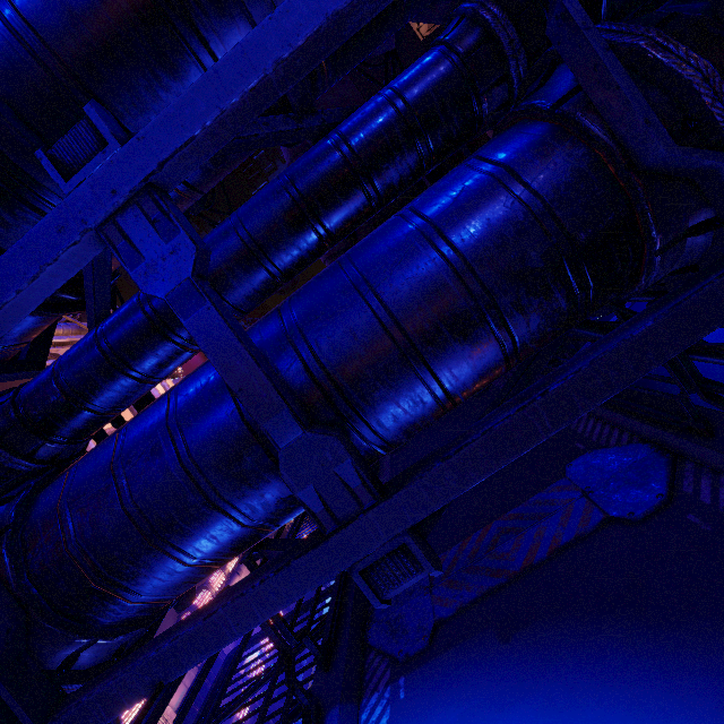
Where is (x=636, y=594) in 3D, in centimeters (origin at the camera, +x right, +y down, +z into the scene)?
(172, 146, 227)

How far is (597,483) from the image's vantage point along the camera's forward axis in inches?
128

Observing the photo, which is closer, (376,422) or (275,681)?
(376,422)

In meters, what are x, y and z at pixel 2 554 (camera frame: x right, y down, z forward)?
(-2.34, 1.25, 2.35)

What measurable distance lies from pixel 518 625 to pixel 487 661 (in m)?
0.33

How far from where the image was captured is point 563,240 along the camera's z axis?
1.91 m

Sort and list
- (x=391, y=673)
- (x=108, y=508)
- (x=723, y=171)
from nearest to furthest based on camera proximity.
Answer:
(x=723, y=171)
(x=108, y=508)
(x=391, y=673)

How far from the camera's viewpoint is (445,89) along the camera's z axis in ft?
8.39

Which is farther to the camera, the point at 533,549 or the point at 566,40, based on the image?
the point at 533,549

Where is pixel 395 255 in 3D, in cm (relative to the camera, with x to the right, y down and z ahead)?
(19, -62, 208)

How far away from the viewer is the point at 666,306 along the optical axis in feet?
5.56

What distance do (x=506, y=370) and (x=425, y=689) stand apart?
2.38 metres

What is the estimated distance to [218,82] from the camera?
5.57 ft

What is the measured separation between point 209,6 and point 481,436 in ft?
9.28

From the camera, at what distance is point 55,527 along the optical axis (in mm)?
2377

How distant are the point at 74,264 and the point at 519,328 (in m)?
2.49

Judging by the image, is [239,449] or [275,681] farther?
[275,681]

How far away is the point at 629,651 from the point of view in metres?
2.04

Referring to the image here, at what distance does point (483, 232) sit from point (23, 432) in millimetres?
3888

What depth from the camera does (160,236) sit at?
182 centimetres

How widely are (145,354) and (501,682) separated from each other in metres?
3.47

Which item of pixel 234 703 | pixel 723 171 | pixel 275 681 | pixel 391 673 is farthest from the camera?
pixel 234 703

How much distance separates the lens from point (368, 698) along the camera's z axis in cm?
286
